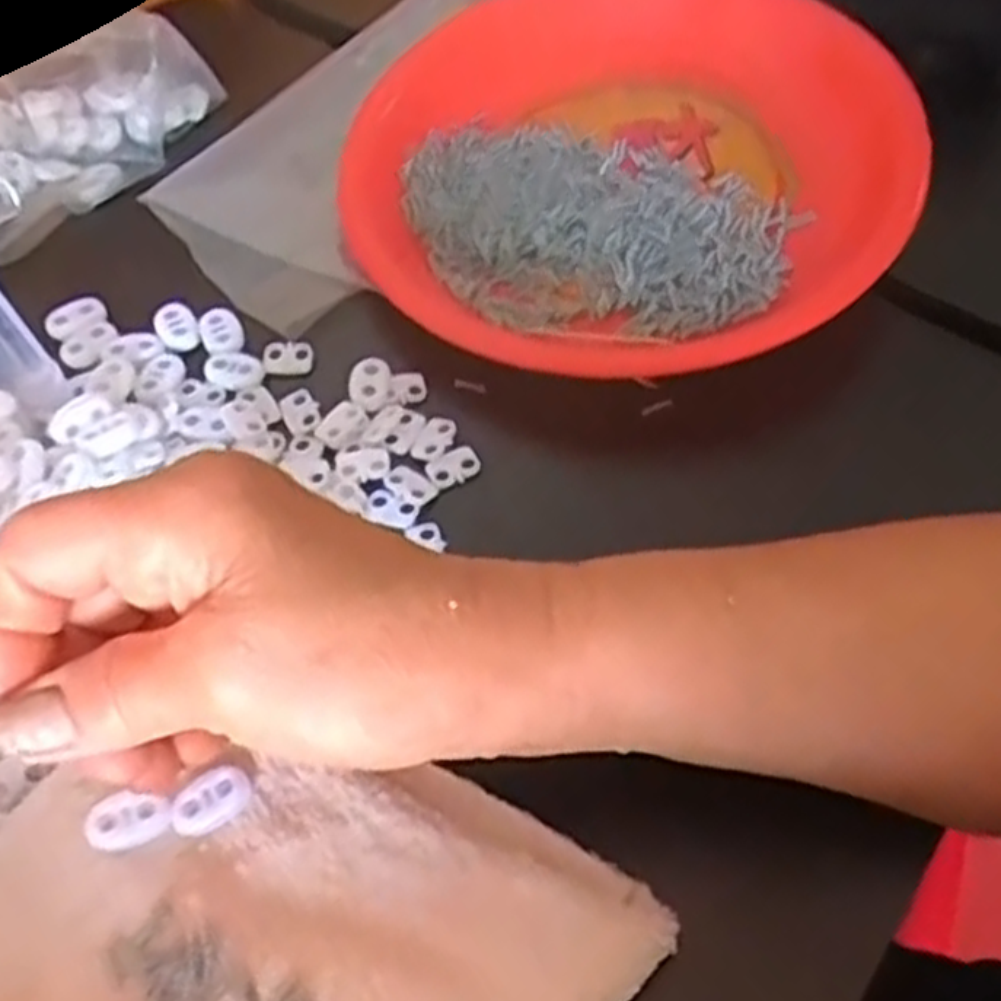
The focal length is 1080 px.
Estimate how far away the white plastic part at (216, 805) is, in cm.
29.8
